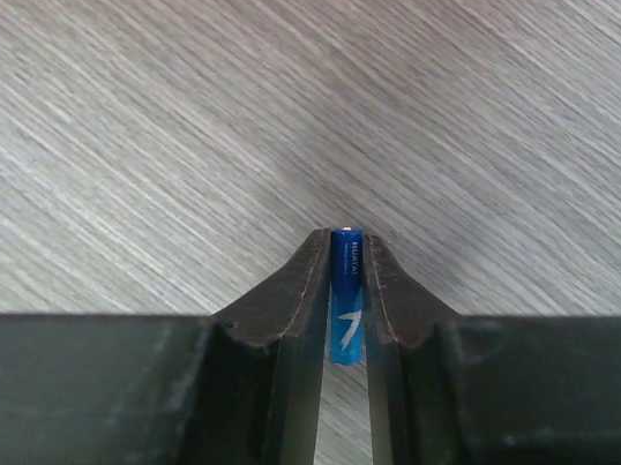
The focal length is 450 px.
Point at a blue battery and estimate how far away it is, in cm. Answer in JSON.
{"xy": [346, 295], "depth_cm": 14.2}
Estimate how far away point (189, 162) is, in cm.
15.1
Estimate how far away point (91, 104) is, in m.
0.15
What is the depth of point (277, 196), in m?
0.15
